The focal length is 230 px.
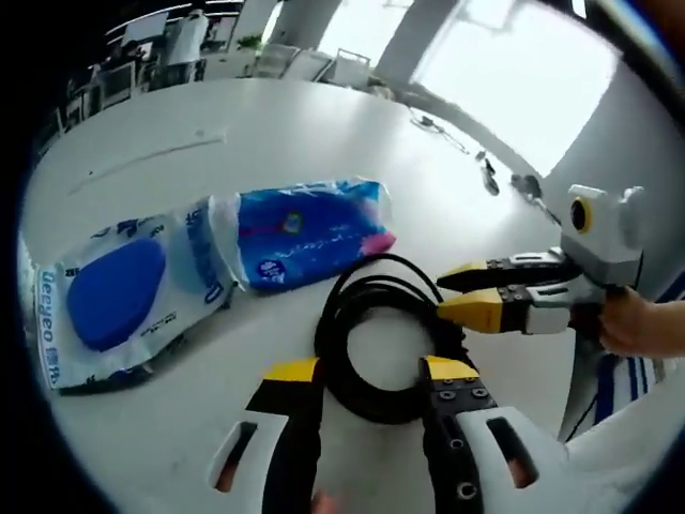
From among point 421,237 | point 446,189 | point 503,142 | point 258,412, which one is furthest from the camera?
point 503,142

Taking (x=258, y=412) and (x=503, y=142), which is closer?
(x=258, y=412)

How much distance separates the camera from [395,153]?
399mm

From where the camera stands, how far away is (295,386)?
80 mm

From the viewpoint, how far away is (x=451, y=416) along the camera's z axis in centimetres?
6.2

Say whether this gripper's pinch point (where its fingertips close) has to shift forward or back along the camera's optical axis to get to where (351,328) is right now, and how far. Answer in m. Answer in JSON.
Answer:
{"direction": "forward", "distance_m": 0.028}

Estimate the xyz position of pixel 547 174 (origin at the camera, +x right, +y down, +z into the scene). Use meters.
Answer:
(1.591, -0.781, 1.380)

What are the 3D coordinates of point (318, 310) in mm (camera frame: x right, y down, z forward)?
(-32, 32, 152)

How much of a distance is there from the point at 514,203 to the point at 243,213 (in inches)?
28.80

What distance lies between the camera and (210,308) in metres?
0.105

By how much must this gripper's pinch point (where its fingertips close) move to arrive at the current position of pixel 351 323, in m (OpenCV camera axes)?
(-0.006, -0.009, 0.029)

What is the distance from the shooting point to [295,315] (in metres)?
0.144

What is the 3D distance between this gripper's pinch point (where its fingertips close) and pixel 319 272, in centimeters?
6.7

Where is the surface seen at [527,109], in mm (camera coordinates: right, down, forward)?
(1451, -1375, 1273)

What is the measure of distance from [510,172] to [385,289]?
134.7 centimetres

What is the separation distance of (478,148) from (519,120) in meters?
0.972

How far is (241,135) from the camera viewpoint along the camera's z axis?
0.260 metres

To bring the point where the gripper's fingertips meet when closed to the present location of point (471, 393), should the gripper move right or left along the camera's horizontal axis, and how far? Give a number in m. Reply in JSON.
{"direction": "right", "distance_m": 0.045}

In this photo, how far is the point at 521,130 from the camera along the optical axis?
139.6 centimetres

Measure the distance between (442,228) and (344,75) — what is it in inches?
78.08

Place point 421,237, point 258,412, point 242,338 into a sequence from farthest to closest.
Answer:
point 421,237 > point 242,338 > point 258,412

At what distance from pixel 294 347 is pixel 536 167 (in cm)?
221.1

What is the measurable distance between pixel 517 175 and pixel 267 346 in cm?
119.3

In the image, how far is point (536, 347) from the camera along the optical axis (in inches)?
8.43

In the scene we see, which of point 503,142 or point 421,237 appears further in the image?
point 503,142

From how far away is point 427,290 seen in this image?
7.96 inches

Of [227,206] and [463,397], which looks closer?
[463,397]
